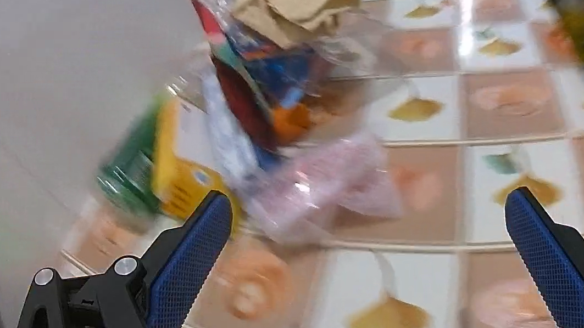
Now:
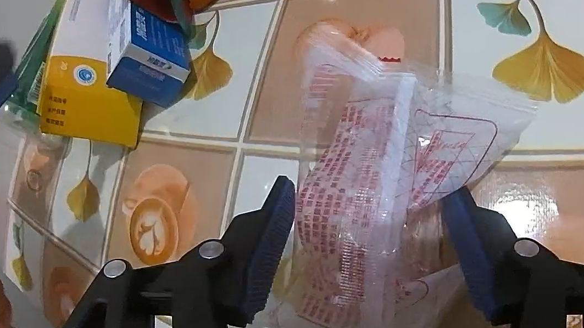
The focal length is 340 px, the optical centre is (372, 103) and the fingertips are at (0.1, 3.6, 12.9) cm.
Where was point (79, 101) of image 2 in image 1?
[196, 195]
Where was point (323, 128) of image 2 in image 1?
[384, 235]
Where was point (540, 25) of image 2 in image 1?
[524, 167]
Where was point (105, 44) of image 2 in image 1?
[218, 158]
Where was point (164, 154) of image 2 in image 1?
[261, 245]
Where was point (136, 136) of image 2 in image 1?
[235, 229]
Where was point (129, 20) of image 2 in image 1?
[246, 145]
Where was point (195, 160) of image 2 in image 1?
[288, 251]
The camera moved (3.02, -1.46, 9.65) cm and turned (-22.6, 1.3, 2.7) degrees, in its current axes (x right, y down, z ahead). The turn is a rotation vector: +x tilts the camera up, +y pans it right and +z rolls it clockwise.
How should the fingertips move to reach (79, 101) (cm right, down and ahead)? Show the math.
Match in image 1: (196, 195)
Lens distortion: too large to triangulate
Depth ≈ 14.1 cm
Right of the camera ≈ -16.8 cm
Down from the camera ≈ -0.1 cm
From the fingertips = (right, down, depth) - fingertips = (-16.8, -0.1, 14.1) - (0.1, 3.6, 12.9) = (-16.9, -3.7, 1.2) cm
Between the fingers? no
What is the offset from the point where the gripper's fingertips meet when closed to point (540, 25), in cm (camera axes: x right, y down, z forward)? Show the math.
Match in image 1: (524, 167)
Lens distortion: noticeable, but triangulation still works here
Corrected for the turn = (524, 167) rotated by (22.6, -1.3, -2.7) degrees = (516, 24)
Parallax in x = 516 - 540 = -24 px
Pixels from centre = 516 - 372 = 144 px
Depth = (focal length × move right - pixels from centre × move ahead) / parallax = (340 × 3.02 - 144 × 9.65) / (-24) = (1026.8 - 1389.6) / (-24) = -362.8 / (-24) = 15.1 cm
Right of the camera ≈ 8.4 cm
Down from the camera ≈ -3.8 cm
From the fingertips = (right, down, depth) - fingertips = (8.4, -3.8, 15.1) - (0.1, 3.6, 12.9) = (8.3, -7.4, 2.2) cm
Between the fingers? no
